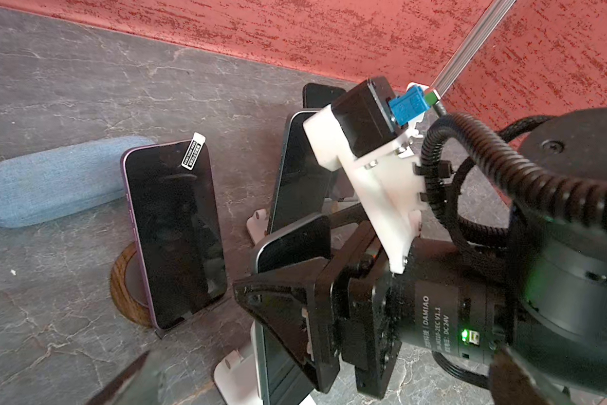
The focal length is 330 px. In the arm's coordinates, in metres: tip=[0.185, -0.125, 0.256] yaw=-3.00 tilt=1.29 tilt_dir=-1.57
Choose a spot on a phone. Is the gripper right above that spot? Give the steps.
Phone: at (292, 242)
Spot straight below the gripper: below the image
Offset right in the image: about 0.016 m
Offset up in the image: about 0.101 m
Image right, in the arm's axes = (cos(yaw), sin(yaw)) = (cos(-3.00), sin(-3.00)) = (-0.990, -0.141)
Image up, in the arm's axes = (-sin(yaw), cos(yaw)) = (0.141, -0.990)
Move = offset right * image right + offset up * image up = 0.016 * (-0.990, -0.141) + 0.101 * (0.141, -0.990) = (-0.002, -0.102) m
Goal = tip + move = (0.185, -0.125) + (-0.002, -0.102) = (0.183, -0.227) m
Length of the move = sqrt((-0.002)^2 + (-0.102)^2) = 0.102 m
Lined up (within 0.02 m)? 0.102 >= 0.02, so no
